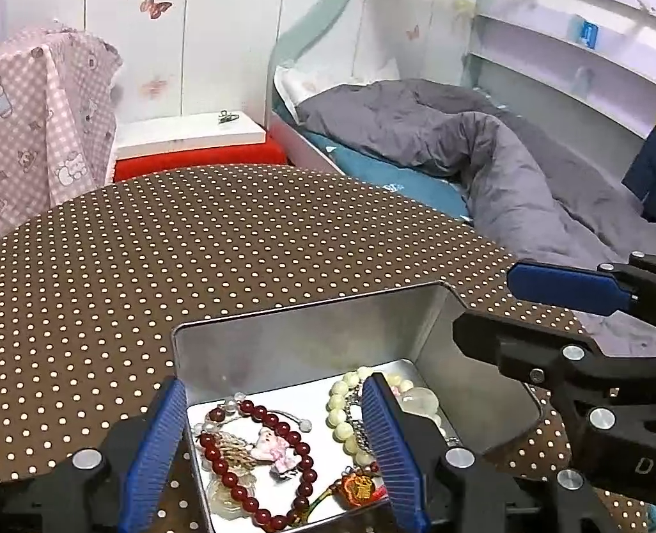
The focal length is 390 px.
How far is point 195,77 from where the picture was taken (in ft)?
4.561

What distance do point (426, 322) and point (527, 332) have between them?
10.1cm

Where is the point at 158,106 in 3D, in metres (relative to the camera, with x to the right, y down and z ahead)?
(-0.652, -0.649, 1.383)

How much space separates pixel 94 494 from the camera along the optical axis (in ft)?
0.190

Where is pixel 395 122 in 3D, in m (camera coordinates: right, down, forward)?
(0.236, -0.481, 1.261)

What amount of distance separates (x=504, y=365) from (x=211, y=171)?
1.165 ft

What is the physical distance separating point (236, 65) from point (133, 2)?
503mm

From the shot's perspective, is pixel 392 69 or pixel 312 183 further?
pixel 392 69

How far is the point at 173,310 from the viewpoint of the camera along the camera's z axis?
24.2 cm

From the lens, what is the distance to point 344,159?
119.0 cm

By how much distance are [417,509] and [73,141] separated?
87.6 centimetres

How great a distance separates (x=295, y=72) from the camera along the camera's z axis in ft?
4.900

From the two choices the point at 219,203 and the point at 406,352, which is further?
the point at 219,203

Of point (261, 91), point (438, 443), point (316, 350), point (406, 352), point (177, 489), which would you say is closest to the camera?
point (438, 443)

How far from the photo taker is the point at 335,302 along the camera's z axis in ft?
0.583

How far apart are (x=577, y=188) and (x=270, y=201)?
1.113 meters

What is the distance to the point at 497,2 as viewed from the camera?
63.59 inches

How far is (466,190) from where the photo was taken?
113.9 cm

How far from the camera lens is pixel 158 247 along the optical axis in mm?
289

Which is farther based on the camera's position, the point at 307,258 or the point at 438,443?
the point at 307,258

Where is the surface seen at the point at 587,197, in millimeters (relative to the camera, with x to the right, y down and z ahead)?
(814, -218, 1023)

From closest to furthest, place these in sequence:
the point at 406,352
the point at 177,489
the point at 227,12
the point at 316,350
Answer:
1. the point at 177,489
2. the point at 316,350
3. the point at 406,352
4. the point at 227,12

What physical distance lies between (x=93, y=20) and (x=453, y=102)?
1405mm
